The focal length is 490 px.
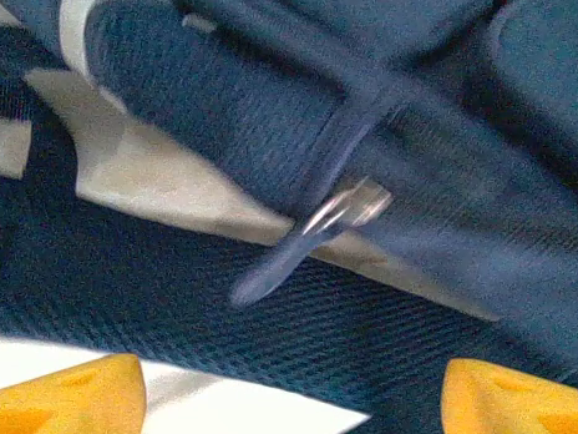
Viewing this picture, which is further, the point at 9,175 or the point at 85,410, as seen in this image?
the point at 9,175

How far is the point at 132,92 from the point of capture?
0.150m

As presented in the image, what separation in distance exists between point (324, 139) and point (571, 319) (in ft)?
0.319

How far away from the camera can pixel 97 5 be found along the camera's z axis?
144mm

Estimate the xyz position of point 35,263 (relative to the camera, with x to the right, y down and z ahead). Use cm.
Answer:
(-8.8, 1.6, 16.9)

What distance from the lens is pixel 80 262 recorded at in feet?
0.580

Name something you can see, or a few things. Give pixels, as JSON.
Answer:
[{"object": "dark mesh strap", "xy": [150, 287]}]

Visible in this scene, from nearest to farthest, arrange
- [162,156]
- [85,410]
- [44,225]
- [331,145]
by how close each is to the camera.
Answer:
[85,410] → [331,145] → [44,225] → [162,156]

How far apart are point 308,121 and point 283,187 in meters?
0.021

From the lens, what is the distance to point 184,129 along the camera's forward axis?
0.150 metres

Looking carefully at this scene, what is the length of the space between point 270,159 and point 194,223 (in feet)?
0.267

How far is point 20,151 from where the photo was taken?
190mm

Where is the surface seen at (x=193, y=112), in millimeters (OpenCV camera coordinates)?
(-29, -32, 149)

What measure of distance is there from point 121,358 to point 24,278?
0.097 meters

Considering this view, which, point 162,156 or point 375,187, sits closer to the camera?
point 375,187

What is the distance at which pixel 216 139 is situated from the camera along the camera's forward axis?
0.149m

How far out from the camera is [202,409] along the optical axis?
19.8cm

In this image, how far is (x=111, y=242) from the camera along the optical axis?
18.7 centimetres
